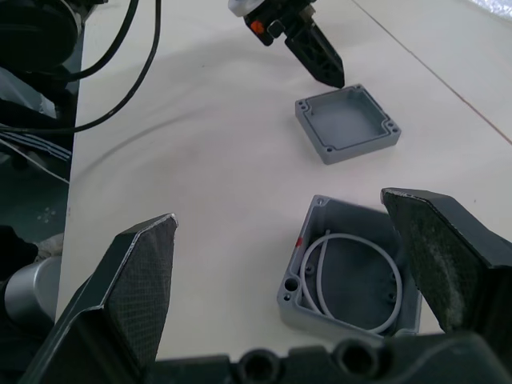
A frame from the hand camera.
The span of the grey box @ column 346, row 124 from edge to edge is 7.7 cm.
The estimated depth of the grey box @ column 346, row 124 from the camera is 29.9 cm.
